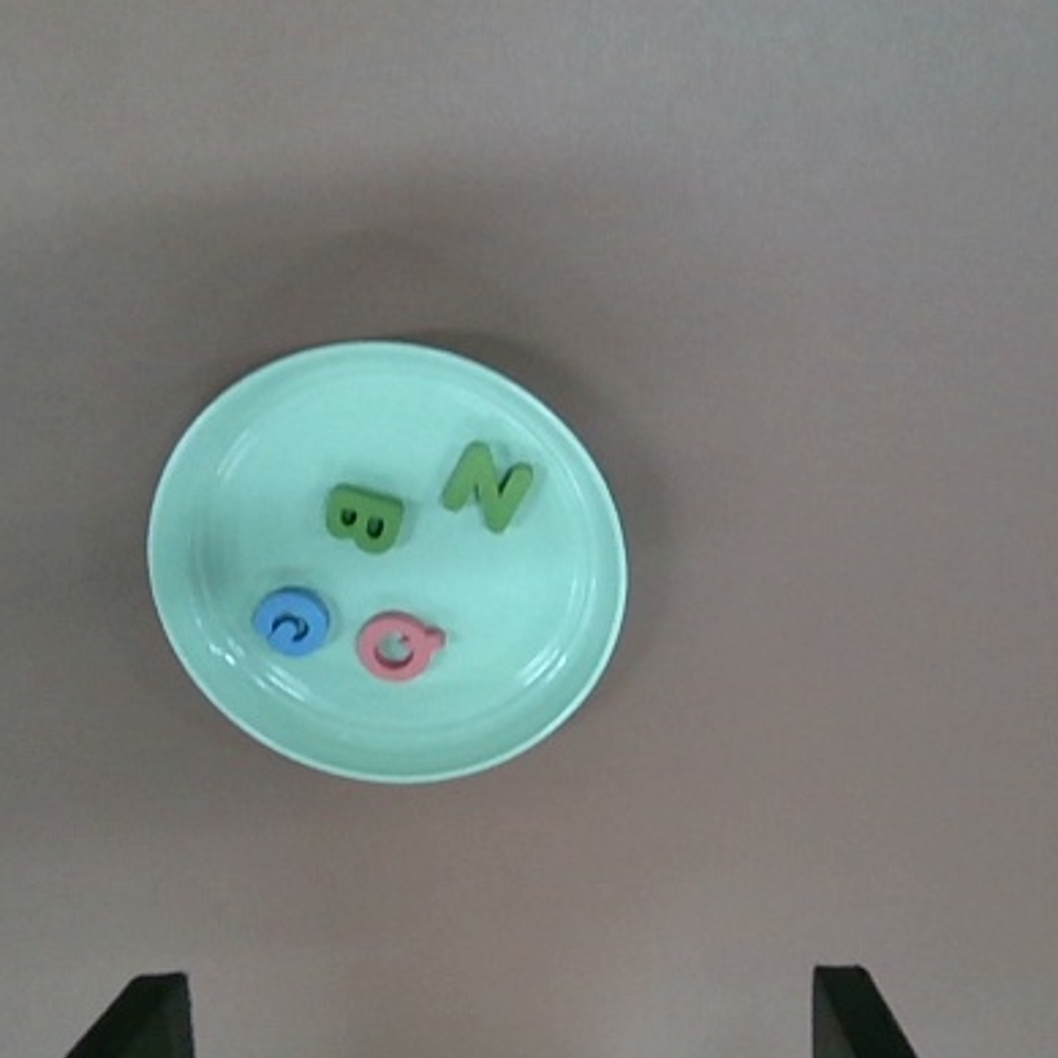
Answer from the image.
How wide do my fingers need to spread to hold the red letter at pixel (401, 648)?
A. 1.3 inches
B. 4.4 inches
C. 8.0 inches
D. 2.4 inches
A
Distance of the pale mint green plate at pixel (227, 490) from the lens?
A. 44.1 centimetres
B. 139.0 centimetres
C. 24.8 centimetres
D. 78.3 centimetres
A
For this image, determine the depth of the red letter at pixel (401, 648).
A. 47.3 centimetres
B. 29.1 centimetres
A
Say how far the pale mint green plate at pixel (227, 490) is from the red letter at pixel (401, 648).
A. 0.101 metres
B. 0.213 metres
A
